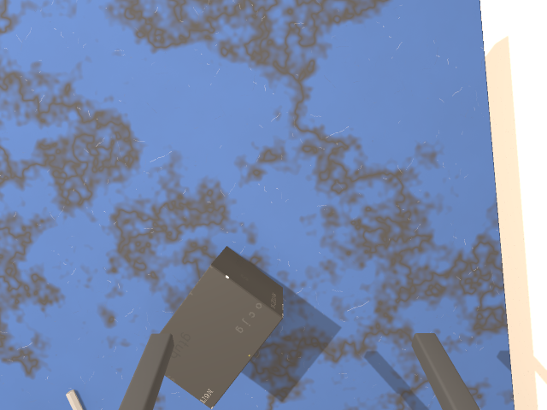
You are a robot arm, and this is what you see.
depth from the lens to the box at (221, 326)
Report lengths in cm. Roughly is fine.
24

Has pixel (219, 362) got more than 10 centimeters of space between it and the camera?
Yes

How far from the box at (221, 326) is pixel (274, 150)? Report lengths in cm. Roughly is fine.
16

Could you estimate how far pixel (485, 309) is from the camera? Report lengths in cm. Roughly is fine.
30

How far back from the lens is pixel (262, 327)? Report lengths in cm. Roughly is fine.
24

